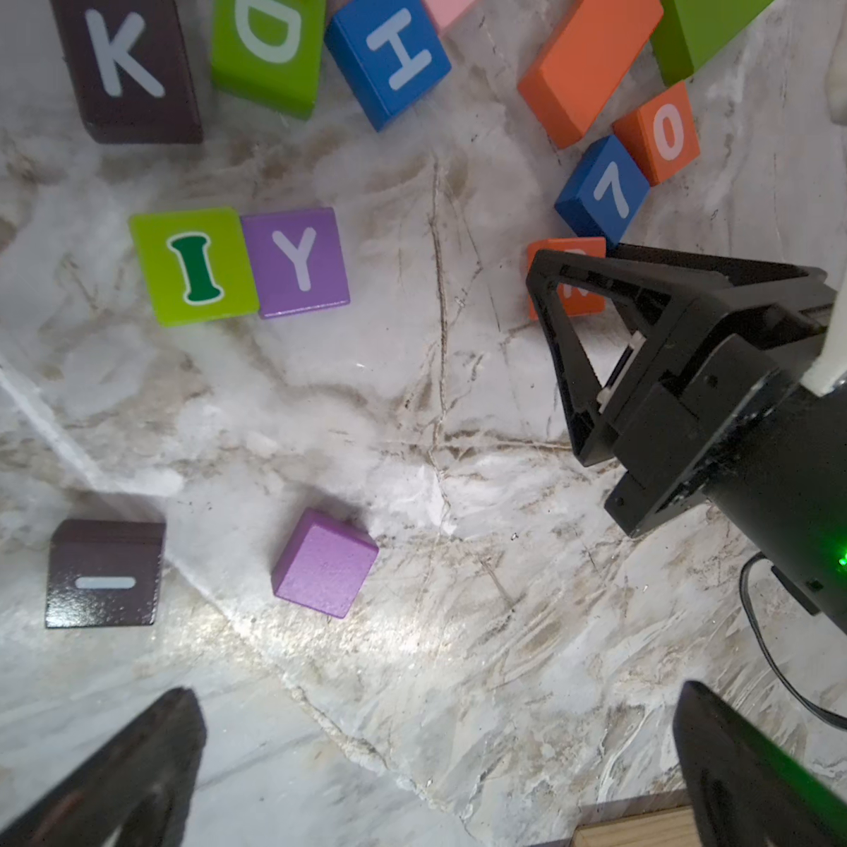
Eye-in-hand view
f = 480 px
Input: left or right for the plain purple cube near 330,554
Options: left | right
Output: left
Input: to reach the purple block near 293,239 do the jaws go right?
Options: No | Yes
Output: No
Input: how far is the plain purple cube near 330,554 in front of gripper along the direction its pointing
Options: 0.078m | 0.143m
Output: 0.078m
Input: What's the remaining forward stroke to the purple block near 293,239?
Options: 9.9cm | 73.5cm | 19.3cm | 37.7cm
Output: 9.9cm
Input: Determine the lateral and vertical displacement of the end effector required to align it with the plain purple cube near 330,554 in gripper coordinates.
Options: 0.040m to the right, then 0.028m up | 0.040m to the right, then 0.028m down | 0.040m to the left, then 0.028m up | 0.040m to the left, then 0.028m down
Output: 0.040m to the left, then 0.028m down
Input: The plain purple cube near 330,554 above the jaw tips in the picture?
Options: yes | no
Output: yes
